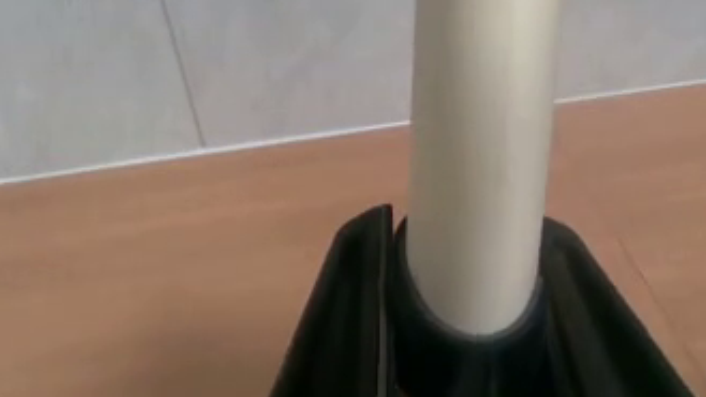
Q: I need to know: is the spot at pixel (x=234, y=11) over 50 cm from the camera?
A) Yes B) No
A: A
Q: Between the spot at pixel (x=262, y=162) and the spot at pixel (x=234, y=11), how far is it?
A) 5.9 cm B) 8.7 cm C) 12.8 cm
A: C
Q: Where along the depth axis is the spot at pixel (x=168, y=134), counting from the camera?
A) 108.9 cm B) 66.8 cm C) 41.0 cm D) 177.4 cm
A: B
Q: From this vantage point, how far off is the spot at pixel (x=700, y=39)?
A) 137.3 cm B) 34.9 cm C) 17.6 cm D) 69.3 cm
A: D
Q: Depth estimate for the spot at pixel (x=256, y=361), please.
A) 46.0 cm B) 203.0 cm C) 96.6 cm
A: A
